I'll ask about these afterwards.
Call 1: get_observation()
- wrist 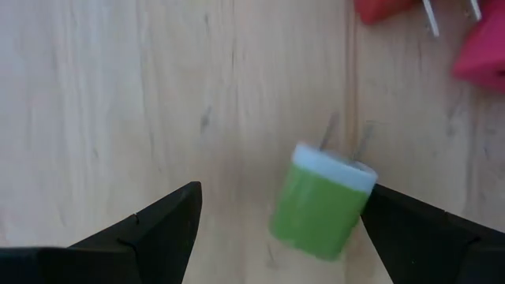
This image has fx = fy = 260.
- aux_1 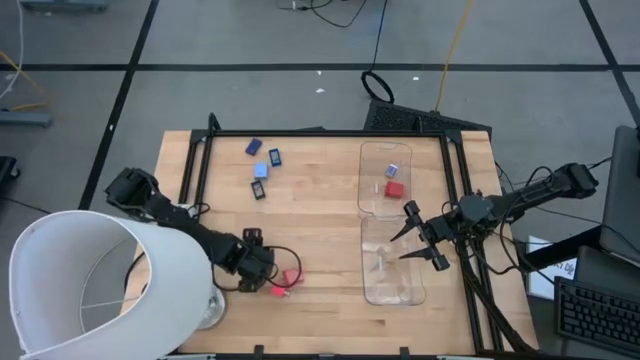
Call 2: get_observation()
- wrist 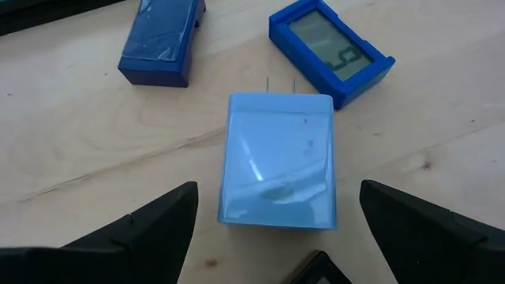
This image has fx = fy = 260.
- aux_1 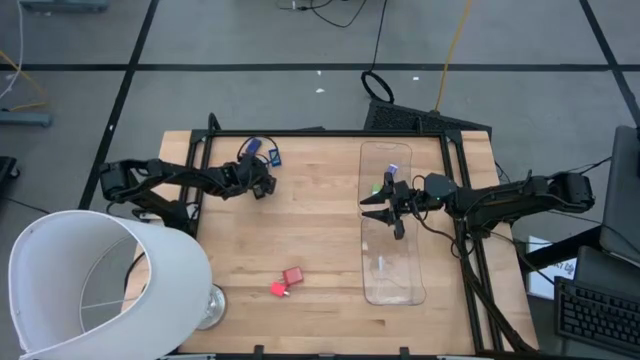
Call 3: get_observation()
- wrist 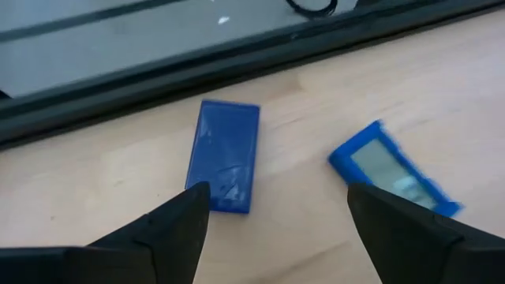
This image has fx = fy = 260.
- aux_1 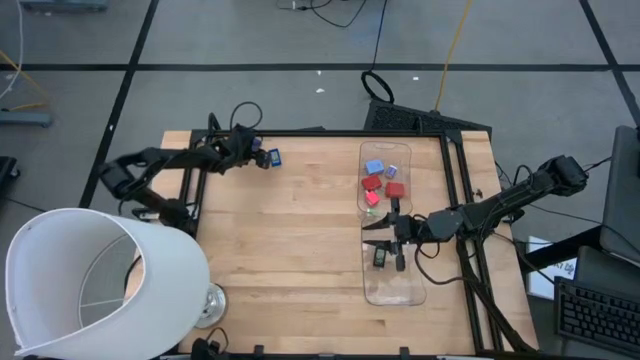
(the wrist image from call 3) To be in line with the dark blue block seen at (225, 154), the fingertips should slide 1.1 inches to the left.
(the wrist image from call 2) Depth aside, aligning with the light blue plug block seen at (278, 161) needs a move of 0.0 inches to the left and 0.5 inches up.
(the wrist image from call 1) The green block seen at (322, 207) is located 1.0 inches from the end effector's fingertips.
